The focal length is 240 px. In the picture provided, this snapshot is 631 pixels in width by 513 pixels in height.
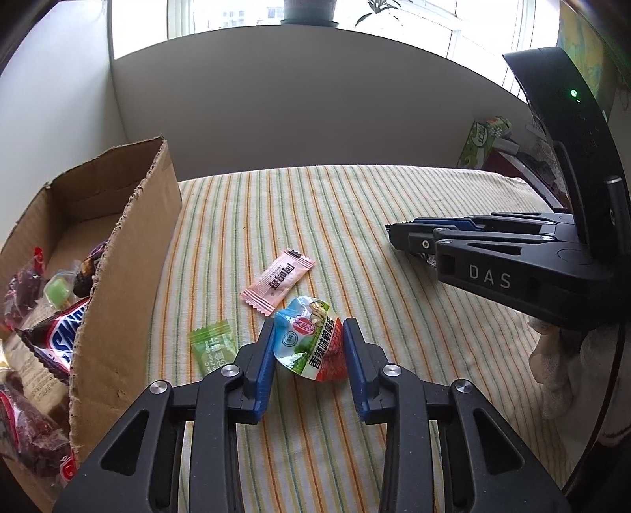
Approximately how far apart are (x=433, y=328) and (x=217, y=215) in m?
0.176

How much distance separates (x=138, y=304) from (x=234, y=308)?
60 mm

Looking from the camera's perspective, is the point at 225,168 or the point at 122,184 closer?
the point at 122,184

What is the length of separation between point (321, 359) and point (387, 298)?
68 mm

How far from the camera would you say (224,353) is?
0.116 m

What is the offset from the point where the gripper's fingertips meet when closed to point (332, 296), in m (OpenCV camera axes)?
(0.013, -0.014, 0.015)

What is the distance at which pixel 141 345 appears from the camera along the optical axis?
111 mm

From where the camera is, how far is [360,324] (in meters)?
0.135

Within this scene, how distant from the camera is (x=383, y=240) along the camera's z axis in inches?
6.96

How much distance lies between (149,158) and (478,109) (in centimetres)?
93.0

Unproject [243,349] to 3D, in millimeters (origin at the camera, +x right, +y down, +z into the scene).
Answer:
(-27, 35, 91)

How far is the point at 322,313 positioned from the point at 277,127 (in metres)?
0.585

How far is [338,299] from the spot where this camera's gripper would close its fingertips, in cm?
2.5

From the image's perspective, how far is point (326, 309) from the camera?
0.112 meters

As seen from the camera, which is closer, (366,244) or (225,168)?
(366,244)

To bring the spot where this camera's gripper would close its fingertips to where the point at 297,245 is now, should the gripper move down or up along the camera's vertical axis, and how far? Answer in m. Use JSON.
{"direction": "up", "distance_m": 0.046}

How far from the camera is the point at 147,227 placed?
0.422ft

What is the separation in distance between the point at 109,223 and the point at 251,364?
202 millimetres

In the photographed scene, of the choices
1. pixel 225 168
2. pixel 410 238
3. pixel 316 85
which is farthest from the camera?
pixel 225 168

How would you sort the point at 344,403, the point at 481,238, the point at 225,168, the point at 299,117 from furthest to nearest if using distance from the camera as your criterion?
1. the point at 225,168
2. the point at 299,117
3. the point at 344,403
4. the point at 481,238

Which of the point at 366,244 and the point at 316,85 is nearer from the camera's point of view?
the point at 366,244

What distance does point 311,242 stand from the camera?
170 millimetres

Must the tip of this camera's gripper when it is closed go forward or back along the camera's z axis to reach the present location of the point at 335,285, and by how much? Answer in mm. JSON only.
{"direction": "forward", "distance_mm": 20}

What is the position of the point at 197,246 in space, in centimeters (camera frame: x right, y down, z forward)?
(-8.0, -1.1, 16.0)

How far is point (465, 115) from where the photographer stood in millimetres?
584

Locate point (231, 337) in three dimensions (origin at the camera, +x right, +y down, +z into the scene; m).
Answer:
(-0.043, 0.041, 0.123)

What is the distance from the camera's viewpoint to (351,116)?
567 millimetres
